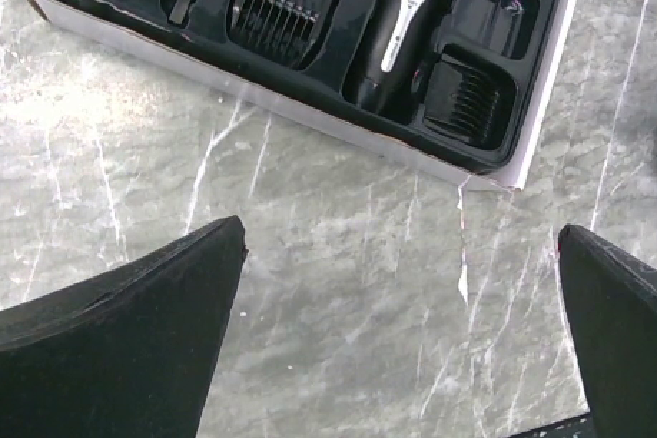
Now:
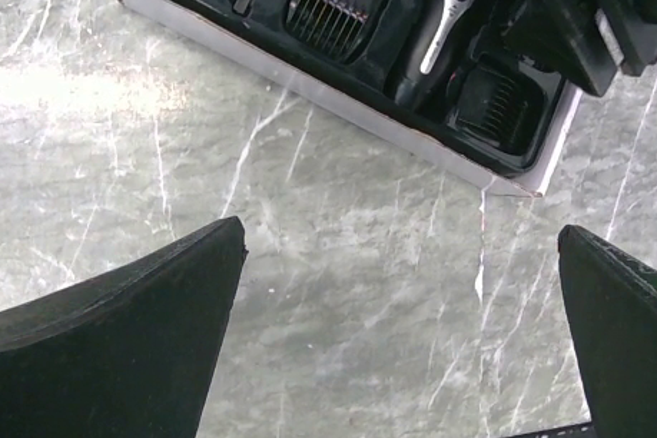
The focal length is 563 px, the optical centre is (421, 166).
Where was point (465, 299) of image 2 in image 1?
[450, 302]
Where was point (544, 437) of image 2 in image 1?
[542, 433]
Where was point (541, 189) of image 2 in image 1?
[520, 182]
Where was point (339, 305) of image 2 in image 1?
[318, 322]
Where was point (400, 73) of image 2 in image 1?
[359, 74]
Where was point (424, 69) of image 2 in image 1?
[385, 67]
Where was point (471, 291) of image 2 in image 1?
[456, 293]
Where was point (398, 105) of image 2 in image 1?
[360, 108]
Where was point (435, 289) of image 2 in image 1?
[418, 295]
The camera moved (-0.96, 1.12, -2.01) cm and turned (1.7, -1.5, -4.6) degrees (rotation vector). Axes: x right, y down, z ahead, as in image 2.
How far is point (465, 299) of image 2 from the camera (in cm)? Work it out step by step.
In image 1: (450, 302)
Lens distortion: small
With the camera's turn undone = (450, 302) rotated by (-1.7, 1.5, 4.6) degrees = (453, 323)
Parallax in y = 323 - 299 = 24 px
Pixels from centre = 323 - 166 = 157 px
Depth = (focal length * move down - pixels from centre * move ahead) / parallax = (563 * 1.12 - 157 * (-2.01)) / 24 = (630.56 - (-315.57)) / 24 = 946.13 / 24 = 39.4 cm
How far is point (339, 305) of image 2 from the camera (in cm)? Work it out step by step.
In image 1: (318, 322)
Lens distortion: small
With the camera's turn undone = (318, 322) rotated by (-1.7, 1.5, 4.6) degrees = (319, 331)
Parallax in y = 331 - 305 = 26 px
Pixels from centre = 331 - 166 = 165 px
Depth = (focal length * move down - pixels from centre * move ahead) / parallax = (563 * 1.12 - 165 * (-2.01)) / 26 = (630.56 - (-331.65)) / 26 = 962.21 / 26 = 37.0 cm
